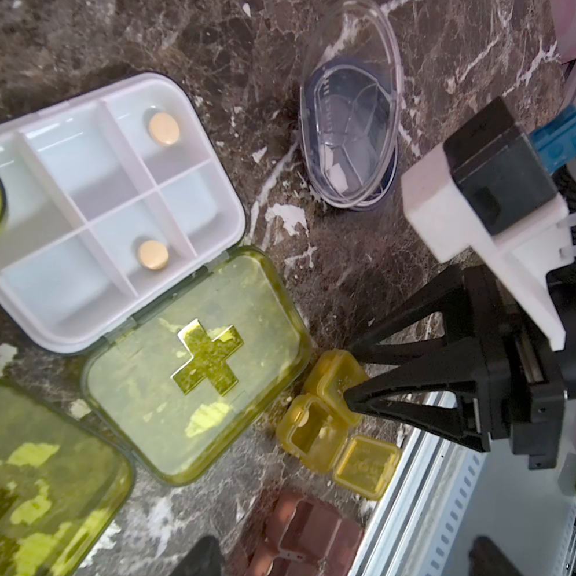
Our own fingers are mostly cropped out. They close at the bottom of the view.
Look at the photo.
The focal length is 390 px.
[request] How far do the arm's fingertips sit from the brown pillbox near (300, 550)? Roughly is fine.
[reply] roughly 5 in
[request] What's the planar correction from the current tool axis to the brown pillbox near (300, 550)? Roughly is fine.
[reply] left: 1 in and down: 4 in
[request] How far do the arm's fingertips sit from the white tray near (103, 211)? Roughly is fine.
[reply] roughly 5 in
